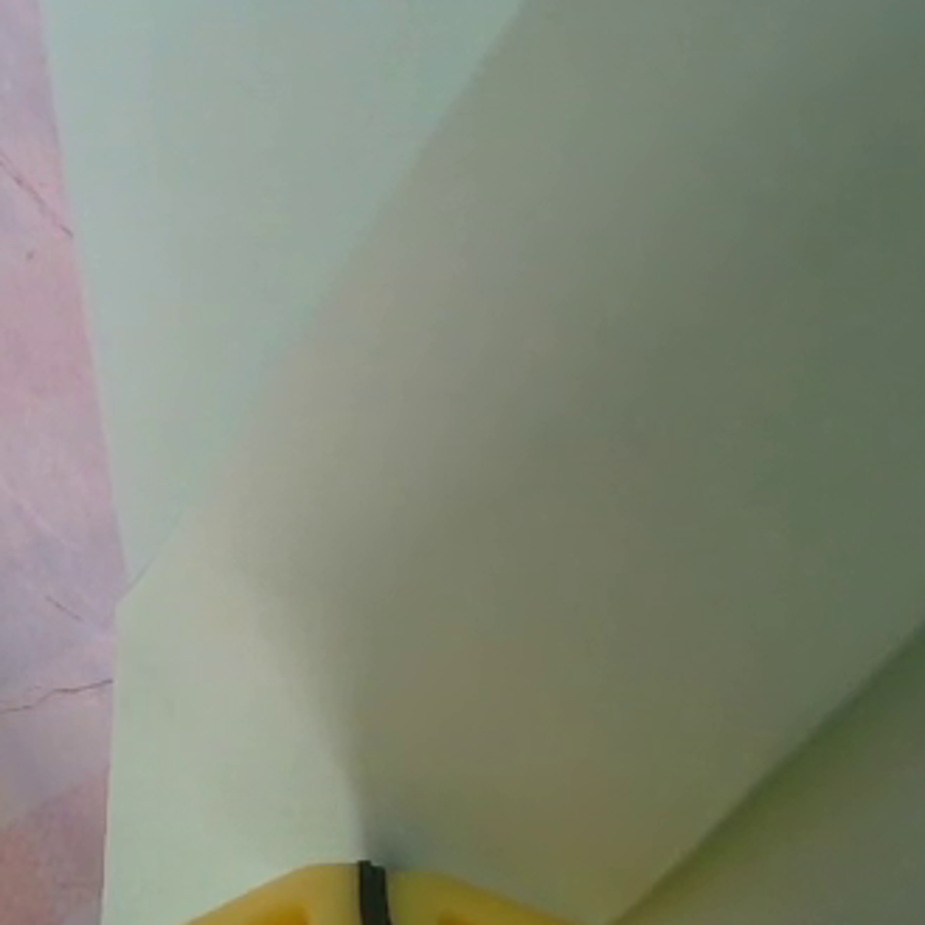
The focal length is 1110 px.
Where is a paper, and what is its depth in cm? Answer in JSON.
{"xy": [847, 189], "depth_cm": 4.5}
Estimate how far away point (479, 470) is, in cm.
6.5
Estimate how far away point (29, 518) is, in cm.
11.8
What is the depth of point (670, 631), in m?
0.06
